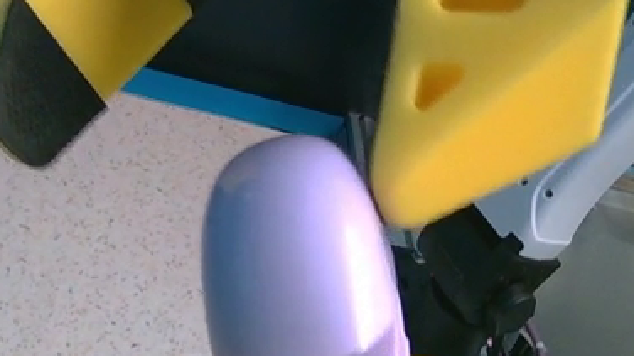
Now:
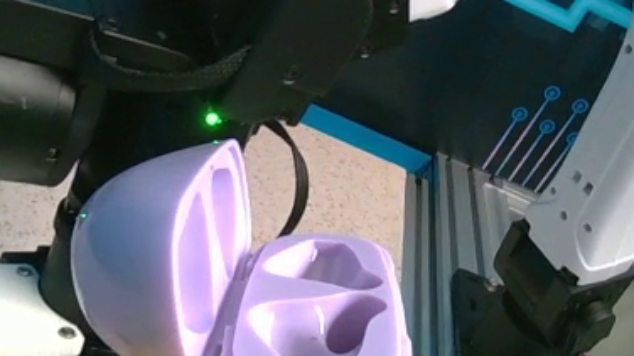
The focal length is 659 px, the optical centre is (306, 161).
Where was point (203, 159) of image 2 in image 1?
moved
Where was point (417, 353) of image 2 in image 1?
hidden
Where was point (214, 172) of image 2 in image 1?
moved
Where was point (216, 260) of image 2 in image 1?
moved
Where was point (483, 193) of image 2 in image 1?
hidden
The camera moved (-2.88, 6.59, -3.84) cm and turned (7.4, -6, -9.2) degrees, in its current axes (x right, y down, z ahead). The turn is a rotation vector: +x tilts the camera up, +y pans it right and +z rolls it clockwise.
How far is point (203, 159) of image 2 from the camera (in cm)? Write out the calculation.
Match in image 1: it moved, so can't triangulate
Estimated depth ≈ 8.3 cm
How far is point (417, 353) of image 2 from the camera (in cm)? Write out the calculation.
Match in image 1: hidden, so can't triangulate
Estimated depth ≈ 54.1 cm
